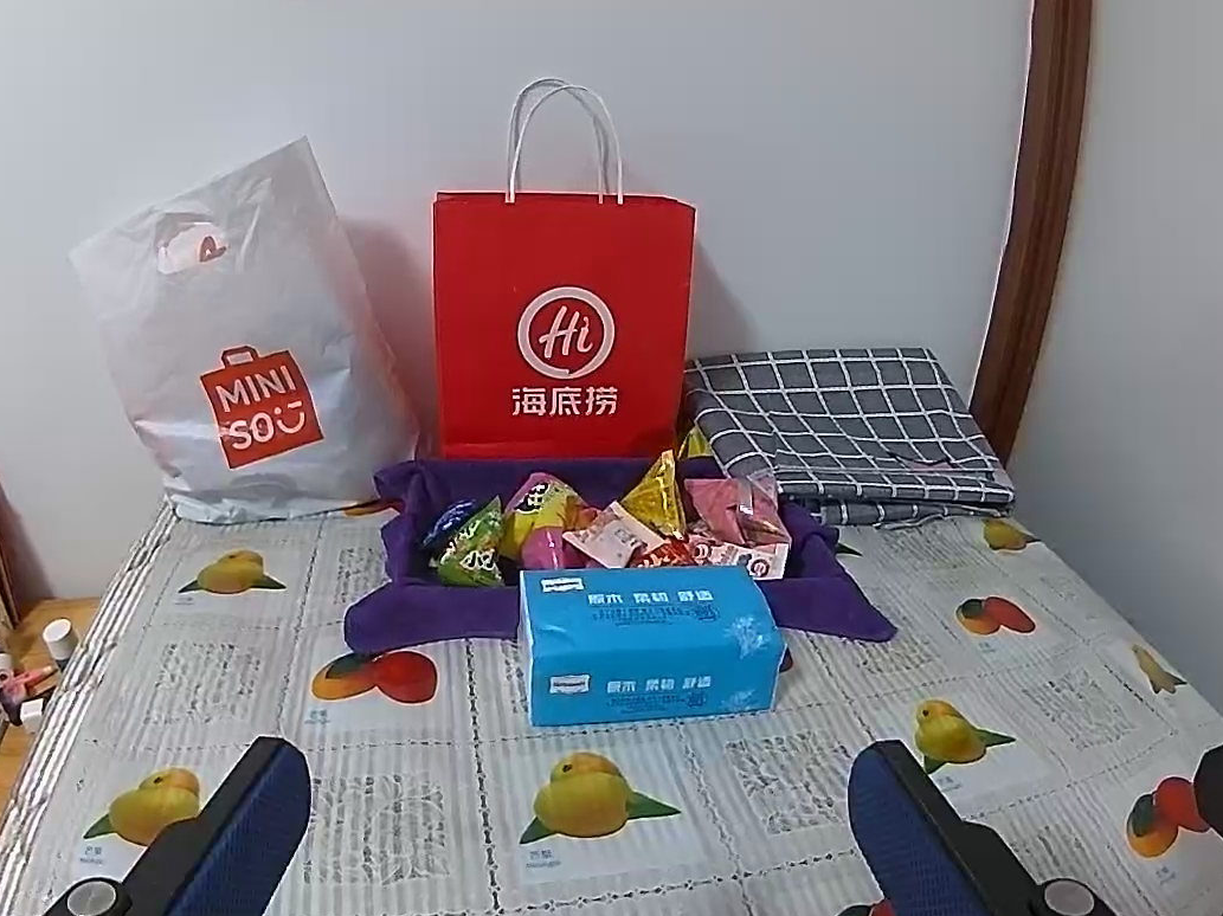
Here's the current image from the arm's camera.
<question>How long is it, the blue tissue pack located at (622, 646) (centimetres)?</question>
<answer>Roughly 15.6 cm</answer>
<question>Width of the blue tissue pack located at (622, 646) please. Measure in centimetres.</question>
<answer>Roughly 9.7 cm</answer>
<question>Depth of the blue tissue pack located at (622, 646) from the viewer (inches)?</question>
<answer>Roughly 16.3 in</answer>
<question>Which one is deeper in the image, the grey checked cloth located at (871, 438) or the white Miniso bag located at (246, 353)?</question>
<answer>The grey checked cloth</answer>
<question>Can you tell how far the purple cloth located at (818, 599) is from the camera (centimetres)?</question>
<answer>Roughly 51.8 cm</answer>
